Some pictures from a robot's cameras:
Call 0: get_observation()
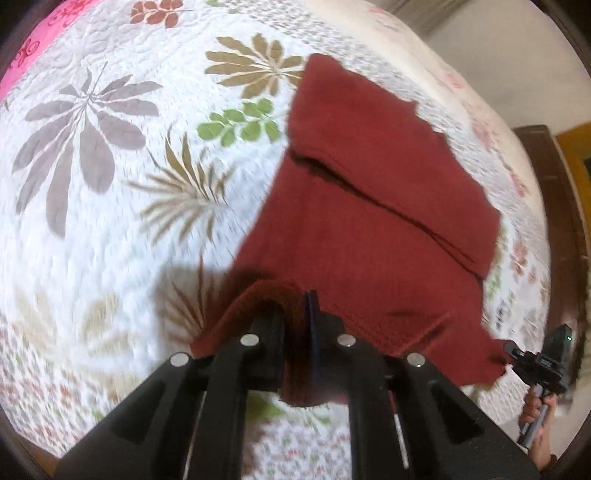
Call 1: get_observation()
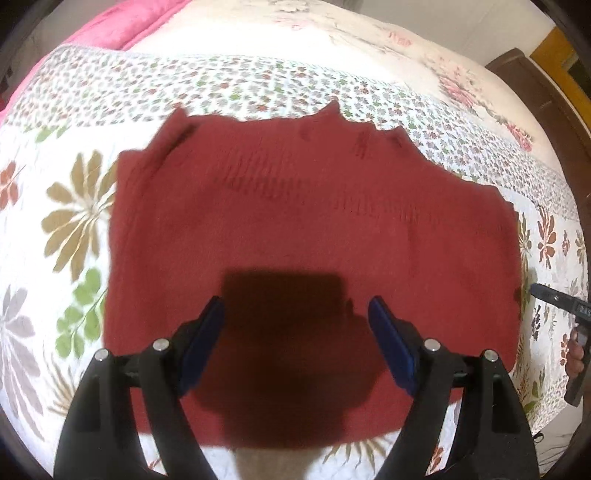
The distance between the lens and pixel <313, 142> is 212 mm.
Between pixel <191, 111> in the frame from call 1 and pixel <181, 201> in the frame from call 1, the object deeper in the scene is pixel <191, 111> in the frame from call 1.
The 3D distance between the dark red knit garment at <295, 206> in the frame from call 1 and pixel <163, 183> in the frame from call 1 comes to 115 mm.
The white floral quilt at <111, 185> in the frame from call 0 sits 121 mm from the camera.
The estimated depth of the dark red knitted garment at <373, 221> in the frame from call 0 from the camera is 227 mm.
